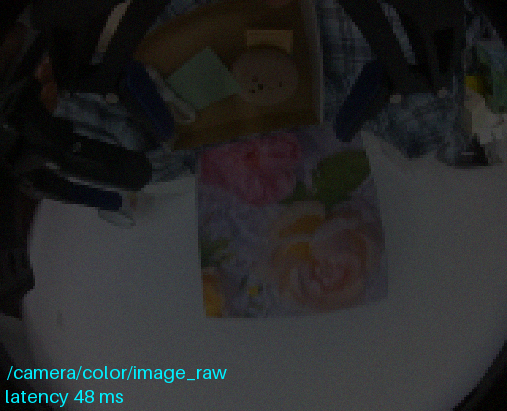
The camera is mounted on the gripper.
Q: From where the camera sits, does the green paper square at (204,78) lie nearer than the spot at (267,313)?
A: Yes.
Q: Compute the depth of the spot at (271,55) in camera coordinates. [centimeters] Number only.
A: 17.2
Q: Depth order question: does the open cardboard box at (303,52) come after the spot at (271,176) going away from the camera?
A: No.
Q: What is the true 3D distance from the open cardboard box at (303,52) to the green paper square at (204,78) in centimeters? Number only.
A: 13.0
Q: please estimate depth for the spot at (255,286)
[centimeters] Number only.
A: 27.4
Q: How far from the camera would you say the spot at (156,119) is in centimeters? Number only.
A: 8.6
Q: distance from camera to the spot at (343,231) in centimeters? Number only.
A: 26.4
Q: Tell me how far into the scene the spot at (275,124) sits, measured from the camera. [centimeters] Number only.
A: 26.6
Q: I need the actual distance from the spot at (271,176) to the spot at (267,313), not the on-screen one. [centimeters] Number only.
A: 21.6
